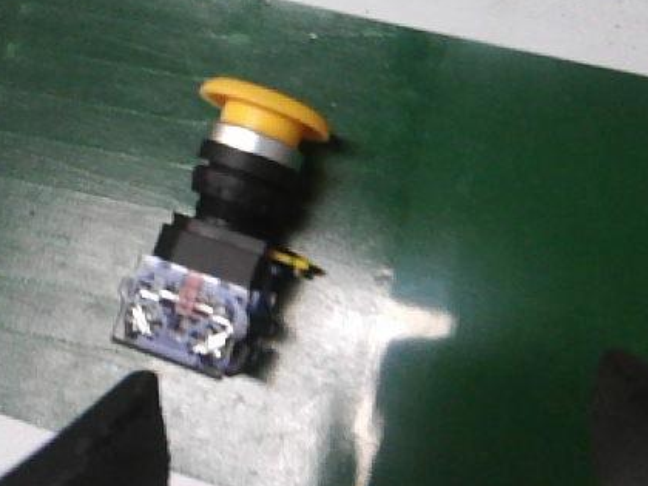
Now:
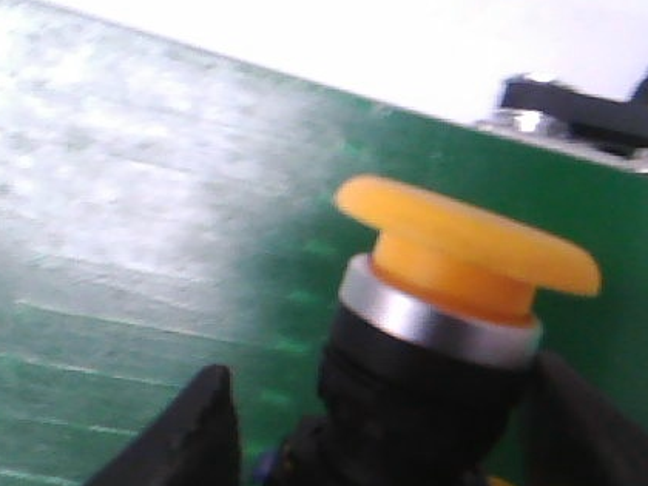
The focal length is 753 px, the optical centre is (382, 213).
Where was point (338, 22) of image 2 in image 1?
out of view
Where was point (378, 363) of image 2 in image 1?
moved
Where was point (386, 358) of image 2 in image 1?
moved
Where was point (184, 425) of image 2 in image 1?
on the gripper
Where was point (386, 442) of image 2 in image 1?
moved
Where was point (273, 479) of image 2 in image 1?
on the gripper
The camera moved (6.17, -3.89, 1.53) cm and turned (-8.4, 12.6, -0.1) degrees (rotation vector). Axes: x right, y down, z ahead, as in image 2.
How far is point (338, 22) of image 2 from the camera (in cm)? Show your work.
In image 1: out of view, so can't triangulate
Depth ~ 28.2 cm
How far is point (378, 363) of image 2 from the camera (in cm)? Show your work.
In image 1: it moved, so can't triangulate
Depth ~ 9.8 cm
